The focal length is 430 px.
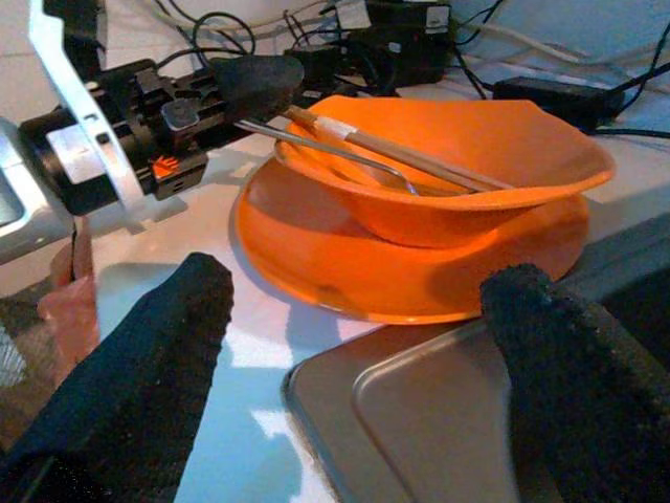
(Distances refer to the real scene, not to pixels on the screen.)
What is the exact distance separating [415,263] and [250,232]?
0.10 metres

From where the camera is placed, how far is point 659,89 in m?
0.42

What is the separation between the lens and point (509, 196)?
18.0 centimetres

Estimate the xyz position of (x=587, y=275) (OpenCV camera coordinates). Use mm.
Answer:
(146, 15, 240)

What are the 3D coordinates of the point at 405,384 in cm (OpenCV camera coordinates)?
(3.0, 5.6, 17.6)

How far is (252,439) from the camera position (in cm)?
15.8

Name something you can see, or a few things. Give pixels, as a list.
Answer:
- orange bowl (461, 167)

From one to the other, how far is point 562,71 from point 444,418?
0.50 metres

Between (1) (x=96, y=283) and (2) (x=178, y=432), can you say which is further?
(1) (x=96, y=283)

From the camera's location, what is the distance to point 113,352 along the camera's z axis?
0.215 feet

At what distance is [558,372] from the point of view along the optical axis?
0.245 ft

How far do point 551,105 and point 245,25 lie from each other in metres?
0.47

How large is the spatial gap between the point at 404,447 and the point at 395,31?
0.58 metres

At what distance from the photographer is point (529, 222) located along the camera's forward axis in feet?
0.87

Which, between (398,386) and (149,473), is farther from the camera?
(398,386)

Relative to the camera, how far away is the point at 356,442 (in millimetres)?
151

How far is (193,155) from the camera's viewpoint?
0.20m

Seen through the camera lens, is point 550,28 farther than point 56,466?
Yes
